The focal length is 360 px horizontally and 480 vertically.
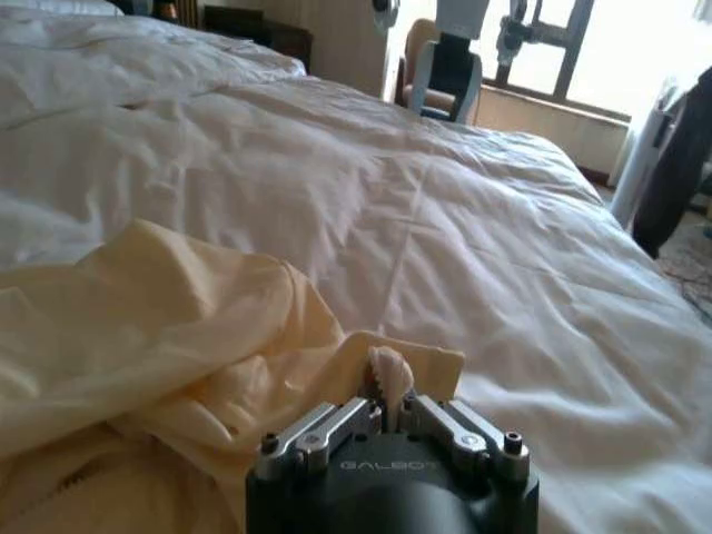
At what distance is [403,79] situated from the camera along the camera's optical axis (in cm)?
303.3

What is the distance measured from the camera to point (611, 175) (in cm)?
371.6

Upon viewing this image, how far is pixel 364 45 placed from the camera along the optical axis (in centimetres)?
303.3

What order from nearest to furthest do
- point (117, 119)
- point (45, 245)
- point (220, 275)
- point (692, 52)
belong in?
point (220, 275) → point (45, 245) → point (117, 119) → point (692, 52)

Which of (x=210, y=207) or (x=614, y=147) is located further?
(x=614, y=147)

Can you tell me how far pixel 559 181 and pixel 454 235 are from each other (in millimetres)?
505

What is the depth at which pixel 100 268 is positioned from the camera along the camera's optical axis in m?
0.259

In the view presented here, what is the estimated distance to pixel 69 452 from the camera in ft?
0.646

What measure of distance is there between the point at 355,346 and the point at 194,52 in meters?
1.045

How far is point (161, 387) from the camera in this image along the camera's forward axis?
0.668 ft

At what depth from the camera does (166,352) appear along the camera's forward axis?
0.710 feet

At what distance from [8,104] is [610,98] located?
465.6 centimetres

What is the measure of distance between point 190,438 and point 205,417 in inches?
0.45

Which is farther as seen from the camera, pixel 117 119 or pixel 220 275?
pixel 117 119

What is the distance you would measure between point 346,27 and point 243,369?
321.4cm

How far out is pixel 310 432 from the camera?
135 millimetres

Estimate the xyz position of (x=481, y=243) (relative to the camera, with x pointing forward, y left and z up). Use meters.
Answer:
(0.532, -0.178, 0.034)

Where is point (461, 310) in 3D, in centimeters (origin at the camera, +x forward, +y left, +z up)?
(39.7, -11.1, -3.0)

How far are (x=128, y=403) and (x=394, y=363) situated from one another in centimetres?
14.5

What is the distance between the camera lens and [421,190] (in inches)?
25.44

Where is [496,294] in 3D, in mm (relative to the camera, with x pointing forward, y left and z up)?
(433, -164, -18)

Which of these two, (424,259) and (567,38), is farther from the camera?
(567,38)

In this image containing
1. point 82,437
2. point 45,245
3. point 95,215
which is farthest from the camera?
point 95,215
